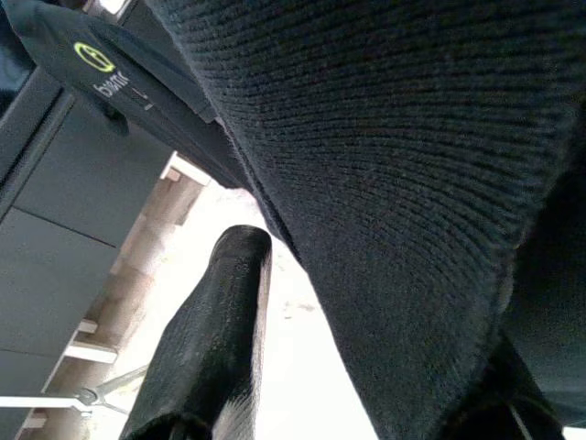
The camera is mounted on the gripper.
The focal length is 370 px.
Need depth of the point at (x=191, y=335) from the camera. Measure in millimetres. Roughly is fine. 60 mm.
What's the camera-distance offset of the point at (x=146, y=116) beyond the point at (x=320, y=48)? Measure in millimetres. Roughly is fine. 649 mm.
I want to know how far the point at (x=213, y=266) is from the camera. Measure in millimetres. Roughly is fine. 78 mm.
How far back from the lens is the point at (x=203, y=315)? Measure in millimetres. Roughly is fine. 63 mm.
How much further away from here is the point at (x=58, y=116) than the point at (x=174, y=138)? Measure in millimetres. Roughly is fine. 141 mm.
